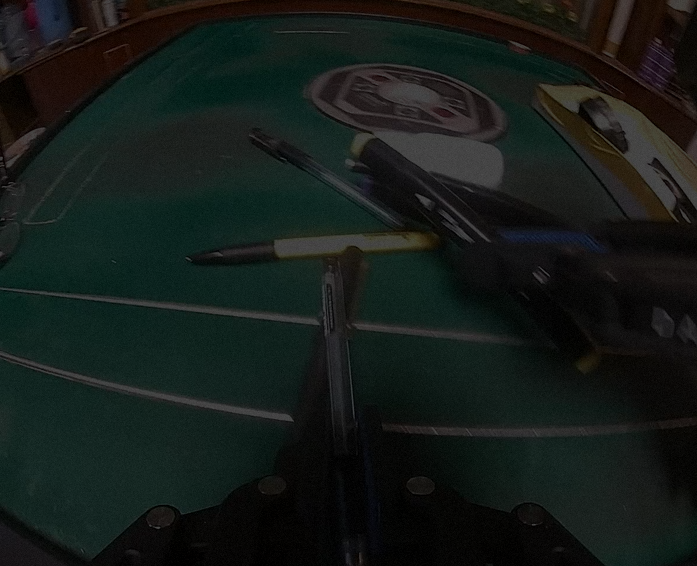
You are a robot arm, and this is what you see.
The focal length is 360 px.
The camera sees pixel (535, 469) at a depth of 12 cm.
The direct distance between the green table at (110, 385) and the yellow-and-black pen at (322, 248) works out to 12 cm.
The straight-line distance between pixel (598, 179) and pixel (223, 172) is 32 cm.
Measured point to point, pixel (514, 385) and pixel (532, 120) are 31 cm apart.
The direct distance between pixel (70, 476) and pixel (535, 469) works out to 20 cm.
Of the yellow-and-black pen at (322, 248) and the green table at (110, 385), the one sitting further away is the yellow-and-black pen.
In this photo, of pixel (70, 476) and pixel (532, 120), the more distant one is pixel (532, 120).
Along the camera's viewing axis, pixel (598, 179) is 27 cm out.
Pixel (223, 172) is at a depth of 23 cm.
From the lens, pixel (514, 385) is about 15 cm away.
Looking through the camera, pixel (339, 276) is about 17 cm away.
